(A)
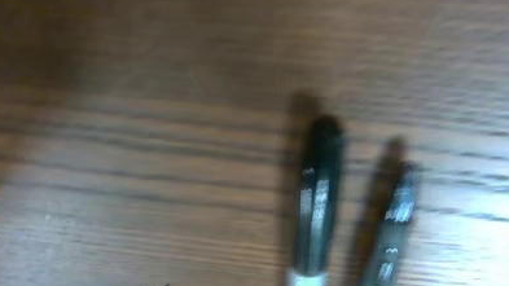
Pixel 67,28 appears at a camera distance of 5 inches.
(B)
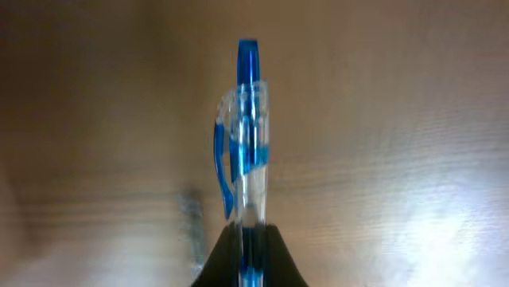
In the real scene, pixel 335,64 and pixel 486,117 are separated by 4 inches, point to point.
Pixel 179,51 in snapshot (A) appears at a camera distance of 5 inches.
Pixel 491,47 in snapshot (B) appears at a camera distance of 6 inches.
